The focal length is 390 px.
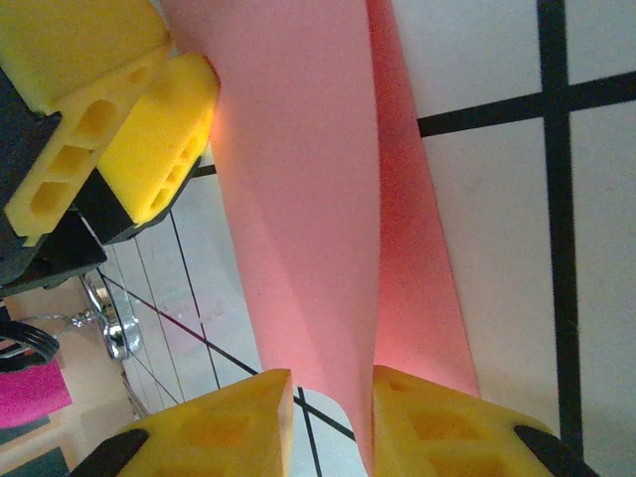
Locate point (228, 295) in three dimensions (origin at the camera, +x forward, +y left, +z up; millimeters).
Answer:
(192, 44, -26)

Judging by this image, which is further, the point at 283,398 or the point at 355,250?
the point at 355,250

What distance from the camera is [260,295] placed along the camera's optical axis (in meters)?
0.16

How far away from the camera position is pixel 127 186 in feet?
0.47

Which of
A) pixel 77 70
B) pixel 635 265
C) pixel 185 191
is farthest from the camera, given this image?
pixel 185 191

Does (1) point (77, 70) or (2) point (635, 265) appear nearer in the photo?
(2) point (635, 265)

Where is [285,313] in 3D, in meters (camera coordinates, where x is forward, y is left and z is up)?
(0.145, 0.012, -0.026)

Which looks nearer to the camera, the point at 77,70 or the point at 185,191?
the point at 77,70

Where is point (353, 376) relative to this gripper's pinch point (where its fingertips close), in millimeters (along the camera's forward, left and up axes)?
(28, -9, -7)

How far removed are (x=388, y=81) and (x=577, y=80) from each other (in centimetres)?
3.6

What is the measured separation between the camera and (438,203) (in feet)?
0.28

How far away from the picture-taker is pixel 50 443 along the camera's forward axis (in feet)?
1.97

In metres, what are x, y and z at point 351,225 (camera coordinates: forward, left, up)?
(0.104, -0.009, 0.005)

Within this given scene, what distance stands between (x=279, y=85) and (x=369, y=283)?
61mm

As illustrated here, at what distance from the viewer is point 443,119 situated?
0.256ft

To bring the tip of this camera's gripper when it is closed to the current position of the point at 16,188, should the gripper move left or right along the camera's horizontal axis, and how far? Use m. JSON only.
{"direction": "left", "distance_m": 0.066}

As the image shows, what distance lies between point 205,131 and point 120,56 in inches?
2.44

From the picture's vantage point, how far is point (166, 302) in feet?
0.94

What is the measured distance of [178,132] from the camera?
13.9 centimetres

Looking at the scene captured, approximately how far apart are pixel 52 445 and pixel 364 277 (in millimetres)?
721

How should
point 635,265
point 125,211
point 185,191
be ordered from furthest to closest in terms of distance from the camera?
point 185,191 → point 125,211 → point 635,265

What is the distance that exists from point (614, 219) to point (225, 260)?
0.15 meters

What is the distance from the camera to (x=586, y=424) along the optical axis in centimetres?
7.3

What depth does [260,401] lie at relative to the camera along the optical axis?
73mm

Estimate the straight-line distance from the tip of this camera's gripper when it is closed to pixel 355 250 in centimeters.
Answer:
3.6

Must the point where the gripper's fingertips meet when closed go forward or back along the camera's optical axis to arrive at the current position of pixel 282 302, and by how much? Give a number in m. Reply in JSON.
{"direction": "forward", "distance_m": 0.052}
